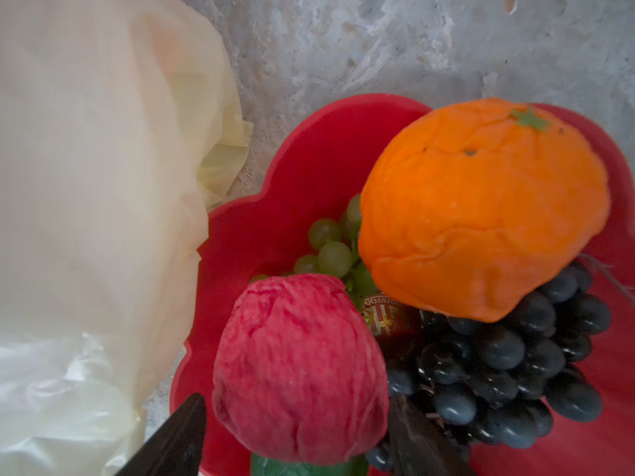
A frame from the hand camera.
Prompt: Measure the sideways offset of the pink fruit seen at 301,371 from the jaws. Reply in plain English.
Response: Should be 0.002 meters right.

